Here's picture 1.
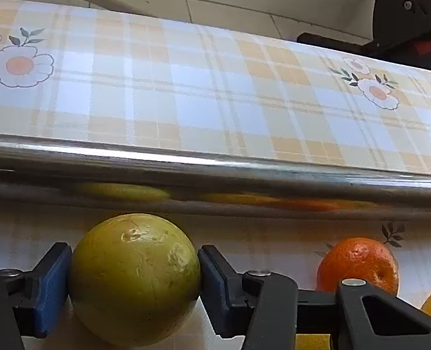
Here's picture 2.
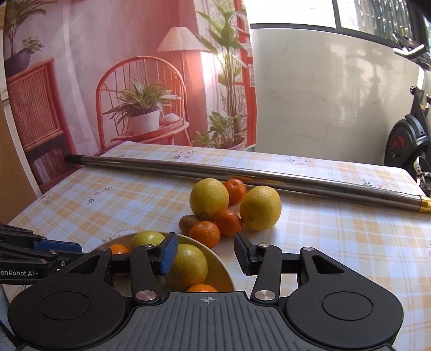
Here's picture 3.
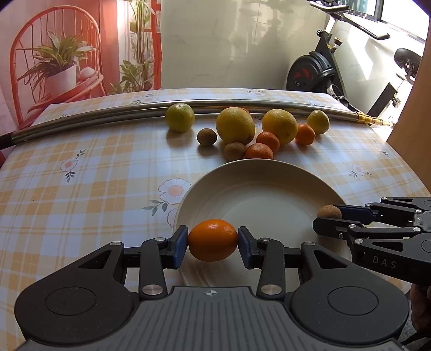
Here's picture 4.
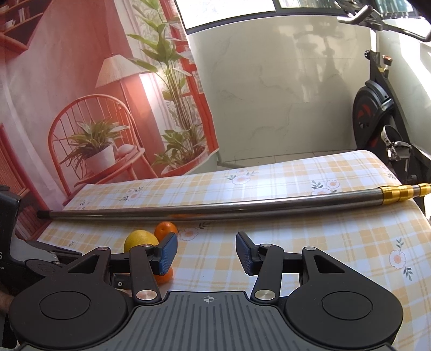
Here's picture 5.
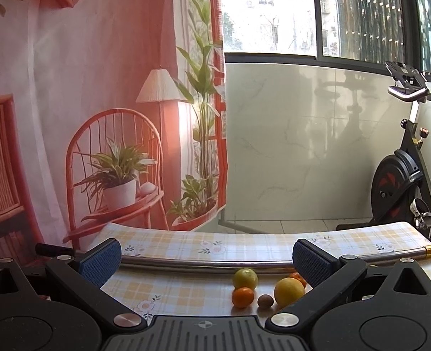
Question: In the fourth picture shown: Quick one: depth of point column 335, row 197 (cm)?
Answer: 25.9cm from the camera.

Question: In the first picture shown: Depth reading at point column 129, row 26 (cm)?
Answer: Around 28.9cm.

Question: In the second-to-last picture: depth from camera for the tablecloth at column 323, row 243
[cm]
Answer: Maybe 23.5cm.

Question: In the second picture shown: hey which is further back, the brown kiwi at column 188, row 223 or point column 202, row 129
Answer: Point column 202, row 129, it's more distant.

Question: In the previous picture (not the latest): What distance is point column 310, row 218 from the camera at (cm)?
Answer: I'd estimate 27.7cm.

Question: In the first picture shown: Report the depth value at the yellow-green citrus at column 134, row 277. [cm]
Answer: The yellow-green citrus at column 134, row 277 sits about 12.3cm away.

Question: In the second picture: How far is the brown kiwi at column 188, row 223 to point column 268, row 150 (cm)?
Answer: About 128.4cm.

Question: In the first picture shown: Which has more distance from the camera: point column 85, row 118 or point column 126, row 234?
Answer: The more distant is point column 85, row 118.

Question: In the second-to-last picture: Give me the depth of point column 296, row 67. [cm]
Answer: Somewhere near 101.0cm.

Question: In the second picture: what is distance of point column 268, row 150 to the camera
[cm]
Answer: Point column 268, row 150 sits about 144.2cm away.

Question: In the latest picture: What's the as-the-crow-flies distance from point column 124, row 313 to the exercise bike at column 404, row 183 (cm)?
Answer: Roughly 142.0cm.

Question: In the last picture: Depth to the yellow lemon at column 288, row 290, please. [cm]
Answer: I'd estimate 41.2cm.

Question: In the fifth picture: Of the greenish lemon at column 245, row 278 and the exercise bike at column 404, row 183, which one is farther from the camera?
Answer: The exercise bike is the more distant one.

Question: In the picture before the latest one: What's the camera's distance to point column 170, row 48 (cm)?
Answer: Around 86.5cm.

